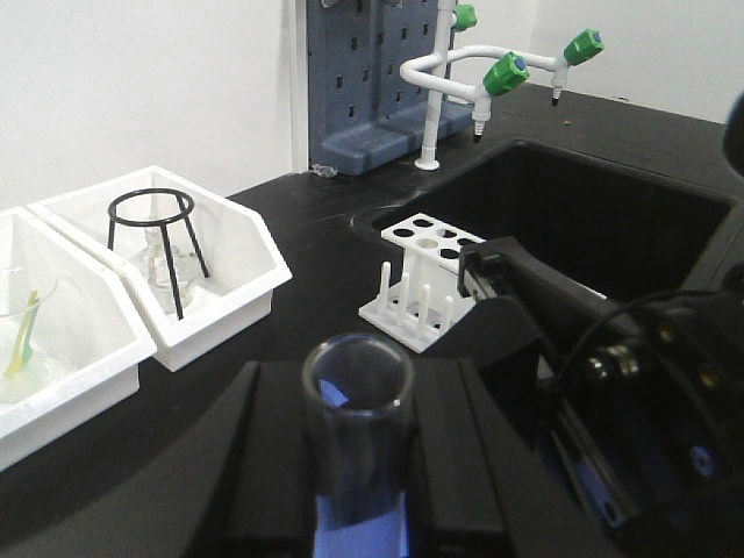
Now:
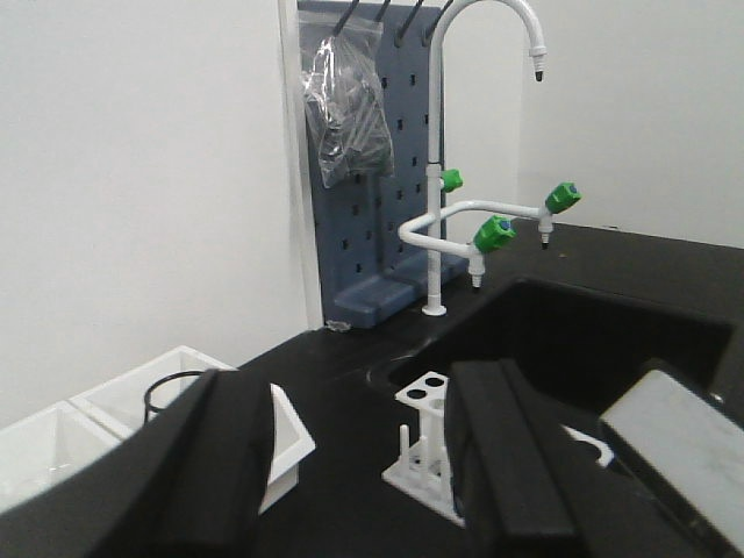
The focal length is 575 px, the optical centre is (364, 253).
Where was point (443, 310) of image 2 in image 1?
[436, 165]
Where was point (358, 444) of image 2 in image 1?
[336, 282]
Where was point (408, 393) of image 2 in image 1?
[395, 231]
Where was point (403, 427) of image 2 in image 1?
[386, 264]
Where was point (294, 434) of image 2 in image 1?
[271, 262]
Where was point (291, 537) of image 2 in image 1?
[261, 360]
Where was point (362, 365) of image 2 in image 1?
[346, 211]
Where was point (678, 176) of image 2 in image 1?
[703, 47]
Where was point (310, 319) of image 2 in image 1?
[295, 161]
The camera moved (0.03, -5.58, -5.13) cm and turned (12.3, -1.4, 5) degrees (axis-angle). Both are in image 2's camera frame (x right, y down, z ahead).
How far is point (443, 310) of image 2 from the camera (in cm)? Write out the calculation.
In image 1: (436, 165)
Lens distortion: small
With the camera's turn undone = (436, 165) rotated by (-12.3, 1.4, -5) degrees = (447, 282)
Parallax in y = 282 - 310 = -28 px
Pixels from centre = 282 - 253 = 29 px
Depth = (focal length * move down - pixels from centre * move ahead) / parallax = (575 * (-5.58) - 29 * (-5.13)) / (-28) = (-3208.5 - (-148.77)) / (-28) = -3059.73 / (-28) = 109.3 cm
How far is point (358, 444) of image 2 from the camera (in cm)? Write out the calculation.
In image 1: (336, 282)
Lens distortion: small
With the camera's turn undone = (336, 282) rotated by (-12.3, 1.4, -5) degrees = (358, 411)
Parallax in y = 411 - 444 = -33 px
Pixels from centre = 411 - 253 = 158 px
Depth = (focal length * move down - pixels from centre * move ahead) / parallax = (575 * (-5.58) - 158 * (-5.13)) / (-33) = (-3208.5 - (-810.54)) / (-33) = -2397.96 / (-33) = 72.7 cm
